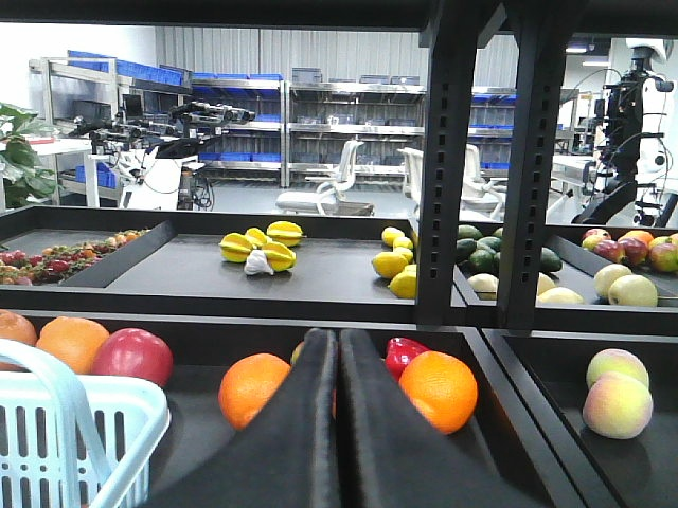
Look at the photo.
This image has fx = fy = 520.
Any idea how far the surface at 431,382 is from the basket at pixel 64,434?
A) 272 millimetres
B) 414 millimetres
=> B) 414 millimetres
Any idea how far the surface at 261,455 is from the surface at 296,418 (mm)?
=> 11 millimetres
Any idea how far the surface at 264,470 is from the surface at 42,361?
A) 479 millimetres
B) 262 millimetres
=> B) 262 millimetres
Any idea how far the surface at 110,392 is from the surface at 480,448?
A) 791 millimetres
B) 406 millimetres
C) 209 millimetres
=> B) 406 millimetres
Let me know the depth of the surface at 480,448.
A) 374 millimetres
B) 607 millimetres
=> B) 607 millimetres
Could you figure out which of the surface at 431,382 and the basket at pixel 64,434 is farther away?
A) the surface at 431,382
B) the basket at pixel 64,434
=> A) the surface at 431,382
